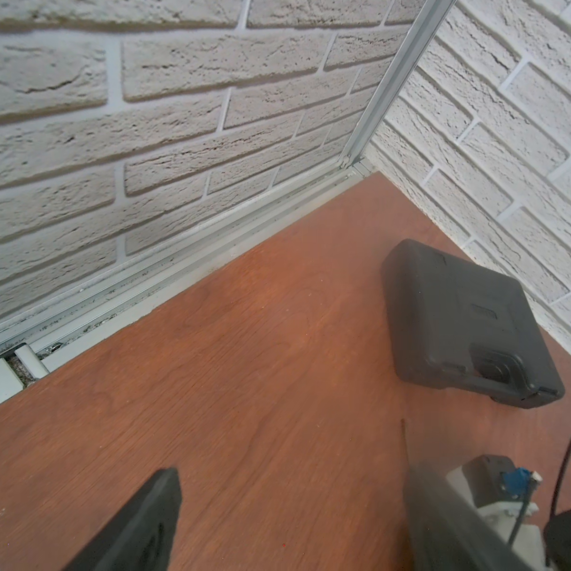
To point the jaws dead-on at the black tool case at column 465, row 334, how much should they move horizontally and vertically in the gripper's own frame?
right by 213 millimeters and down by 139 millimeters

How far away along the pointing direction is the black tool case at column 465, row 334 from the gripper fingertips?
approx. 274 millimeters

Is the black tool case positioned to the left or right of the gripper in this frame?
right

